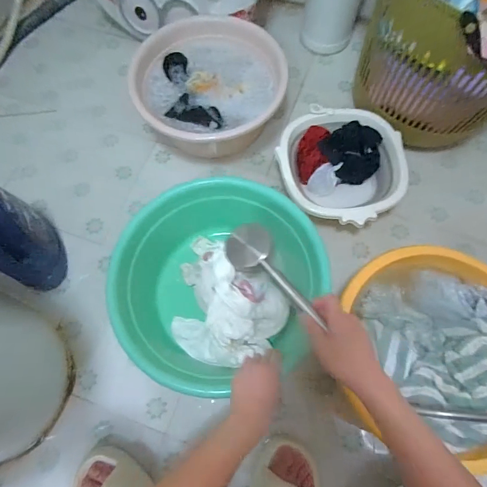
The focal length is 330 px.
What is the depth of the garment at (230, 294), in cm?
63.3
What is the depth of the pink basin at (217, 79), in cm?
79.5
